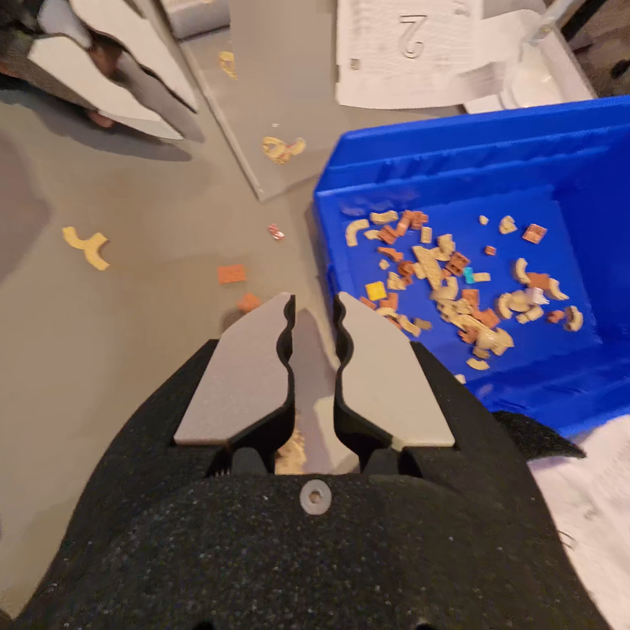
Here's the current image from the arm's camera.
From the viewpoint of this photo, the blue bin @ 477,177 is 0.244 metres away.
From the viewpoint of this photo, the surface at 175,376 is 0.079 metres away.
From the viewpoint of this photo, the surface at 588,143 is 0.235 metres away.
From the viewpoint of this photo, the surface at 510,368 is 0.268 metres away.
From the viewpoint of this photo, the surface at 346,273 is 0.211 metres away.
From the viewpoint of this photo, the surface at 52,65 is 0.180 metres away.
